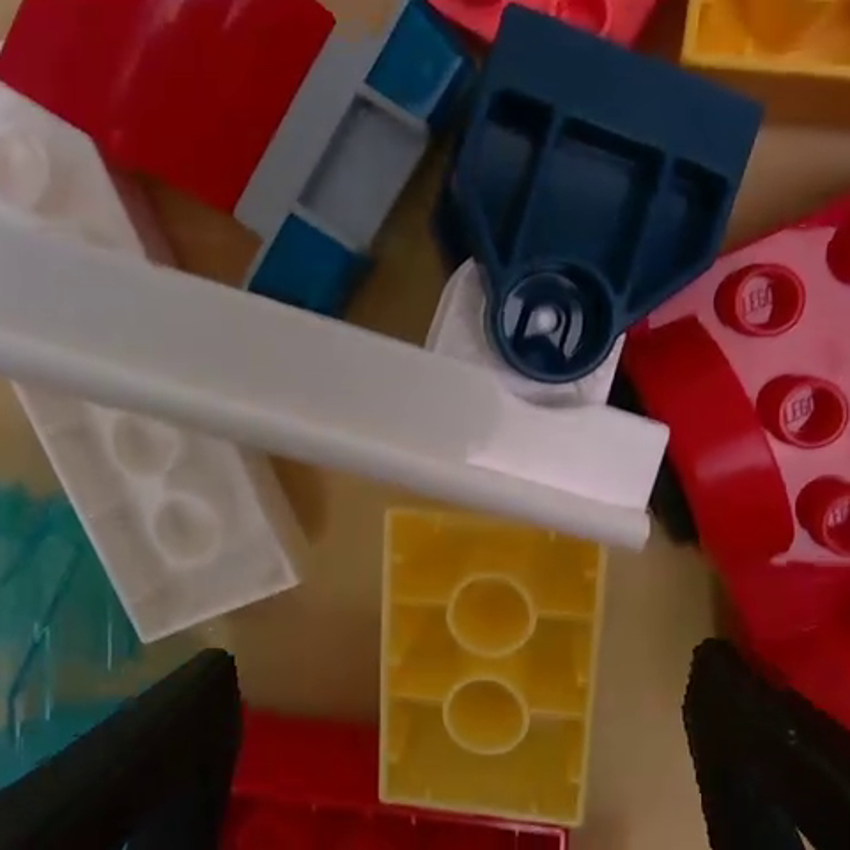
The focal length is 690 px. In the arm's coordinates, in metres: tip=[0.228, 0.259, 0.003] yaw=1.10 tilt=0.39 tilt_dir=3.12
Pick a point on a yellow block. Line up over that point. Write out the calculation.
Yellow block: pixel (489, 664)
Going straight down, the gripper lands at: (475, 655)
Error right in the image ≈ 0.002 m
Error up in the image ≈ -0.002 m
Image right, in the arm's axes = (cos(yaw), sin(yaw)) = (cos(1.10), sin(1.10)) = (0.454, 0.891)
Image up, in the arm's axes = (-sin(yaw), cos(yaw)) = (-0.891, 0.454)
Move = error right × image right + error up × image up = 0.002 × (0.454, 0.891) + (-0.002) × (-0.891, 0.454) = (0.003, 0.001) m
New position = tip + move = (0.228, 0.259) + (0.003, 0.001) = (0.231, 0.260) m
Length of the move = √(0.003² + 0.001²) = 0.003 m
Already lined up (within 0.02 m)? 0.003 < 0.02, so yes
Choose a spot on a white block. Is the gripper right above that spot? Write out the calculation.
White block: pixel (146, 479)
Going straight down, the gripper lands at: (475, 655)
Error right in the image ≈ -0.055 m
Error up in the image ≈ 0.025 m
Image right, in the arm's axes = (cos(yaw), sin(yaw)) = (cos(1.10), sin(1.10)) = (0.454, 0.891)
Image up, in the arm's axes = (-sin(yaw), cos(yaw)) = (-0.891, 0.454)
Move = error right × image right + error up × image up = -0.055 × (0.454, 0.891) + 0.025 × (-0.891, 0.454) = (-0.047, -0.038) m
New position = tip + move = (0.228, 0.259) + (-0.047, -0.038) = (0.181, 0.221) m
Length of the move = √((-0.047)² + (-0.038)²) = 0.060 m
Lined up (within 0.02 m)? 0.060 ≥ 0.02, so no
